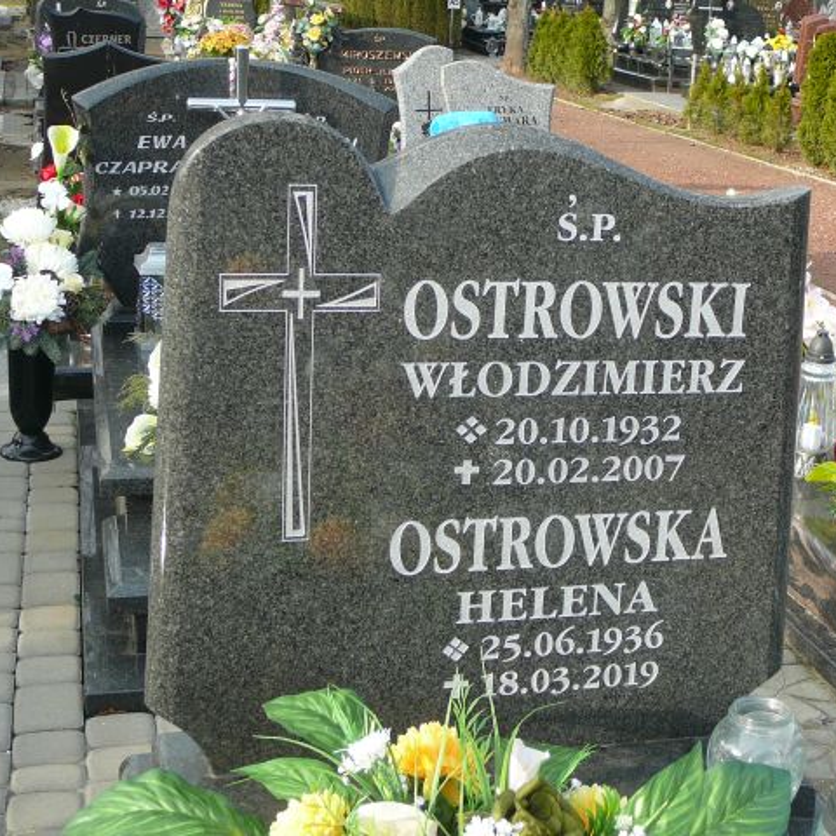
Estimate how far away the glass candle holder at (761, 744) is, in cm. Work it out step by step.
Endpoints: (709, 738), (803, 774)
Physical size ≈ 11.3 cm
Size in pixels = √((803 - 709)² + (774 - 738)²) = 101 px
Focal length ≈ 1580 px
Depth = focal length × physical size / size in pixels = 1580 × 11.3 / 101 = 176.8 cm
